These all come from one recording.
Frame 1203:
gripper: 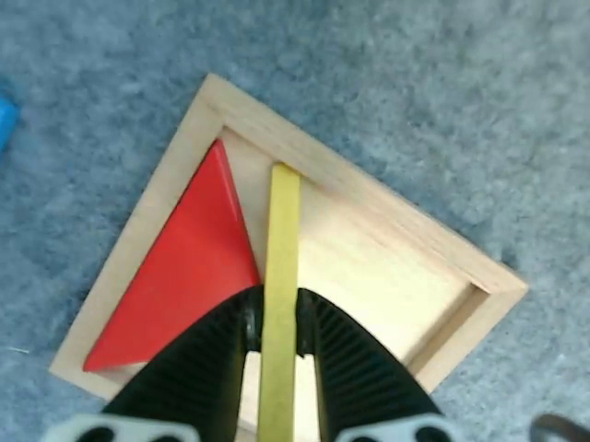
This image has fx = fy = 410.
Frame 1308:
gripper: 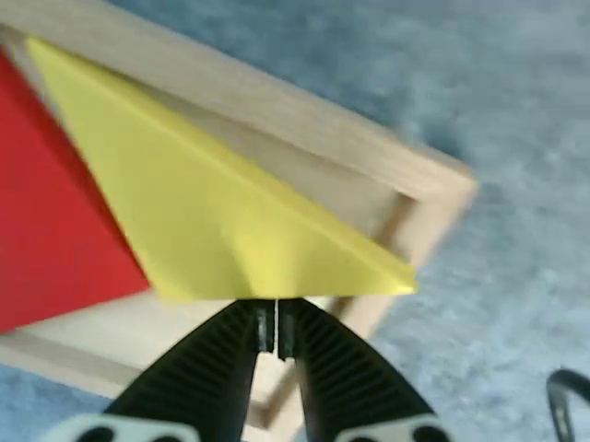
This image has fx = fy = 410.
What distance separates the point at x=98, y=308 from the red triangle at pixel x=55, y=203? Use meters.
0.043 metres.
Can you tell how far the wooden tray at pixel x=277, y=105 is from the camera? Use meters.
0.088 metres.
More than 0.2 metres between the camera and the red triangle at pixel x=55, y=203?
No.
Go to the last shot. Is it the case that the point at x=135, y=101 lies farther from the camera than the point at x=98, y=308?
No.
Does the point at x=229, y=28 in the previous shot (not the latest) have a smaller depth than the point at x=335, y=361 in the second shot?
No.
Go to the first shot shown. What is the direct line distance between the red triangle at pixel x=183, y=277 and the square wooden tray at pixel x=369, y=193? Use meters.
0.066 metres.
